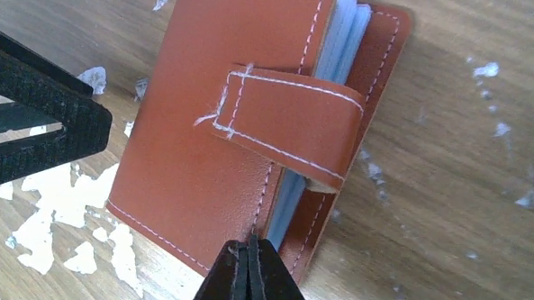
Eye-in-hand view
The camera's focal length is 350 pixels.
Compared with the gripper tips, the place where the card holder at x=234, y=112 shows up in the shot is higher.
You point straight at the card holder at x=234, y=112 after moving 0.004 meters to the left and 0.035 meters up.
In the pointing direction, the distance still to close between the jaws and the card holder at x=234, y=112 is 0.021 meters.
